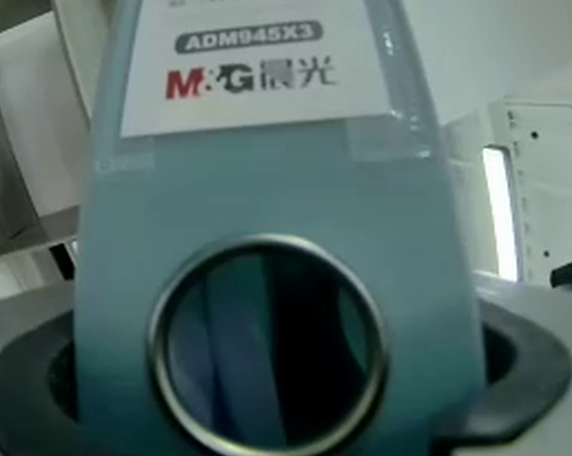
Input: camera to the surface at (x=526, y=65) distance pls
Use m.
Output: 1.30 metres
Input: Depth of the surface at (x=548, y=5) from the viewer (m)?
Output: 1.21 metres
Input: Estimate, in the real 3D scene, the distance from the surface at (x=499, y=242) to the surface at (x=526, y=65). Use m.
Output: 1.44 metres
